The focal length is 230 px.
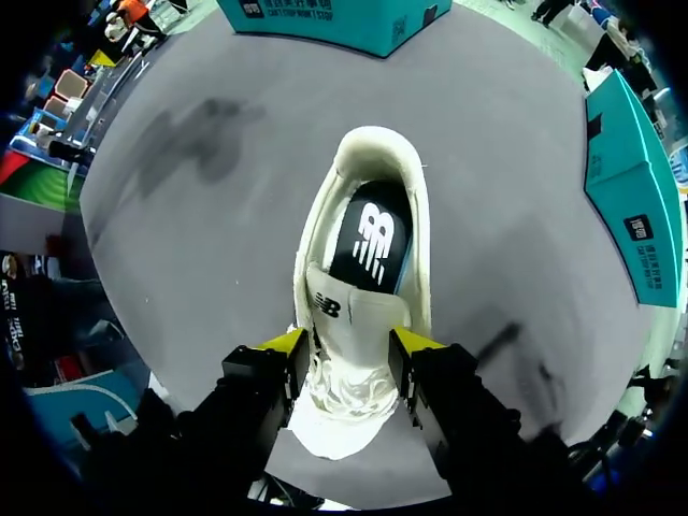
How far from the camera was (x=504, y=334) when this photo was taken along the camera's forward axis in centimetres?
19.4

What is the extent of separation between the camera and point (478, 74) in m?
0.221

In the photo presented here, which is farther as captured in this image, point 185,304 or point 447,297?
point 185,304

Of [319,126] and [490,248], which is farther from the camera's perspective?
[319,126]

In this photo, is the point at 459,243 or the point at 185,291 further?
the point at 185,291

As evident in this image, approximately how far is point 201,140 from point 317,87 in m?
0.179

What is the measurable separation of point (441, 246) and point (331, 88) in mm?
230

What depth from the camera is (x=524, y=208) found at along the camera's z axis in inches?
8.00

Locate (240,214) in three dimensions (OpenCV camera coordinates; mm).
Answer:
(-121, -37, 232)

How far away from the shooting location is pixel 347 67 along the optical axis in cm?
23.9

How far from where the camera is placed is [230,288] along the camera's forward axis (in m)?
0.226

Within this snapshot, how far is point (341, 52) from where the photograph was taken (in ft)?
0.797

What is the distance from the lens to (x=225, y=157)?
0.242 meters

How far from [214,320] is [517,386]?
1.245 ft

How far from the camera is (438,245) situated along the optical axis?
21.0 centimetres

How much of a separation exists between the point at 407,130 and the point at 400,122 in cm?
1.4

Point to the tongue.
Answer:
(355, 311)

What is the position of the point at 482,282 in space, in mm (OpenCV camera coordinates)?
(136, 35, 203)
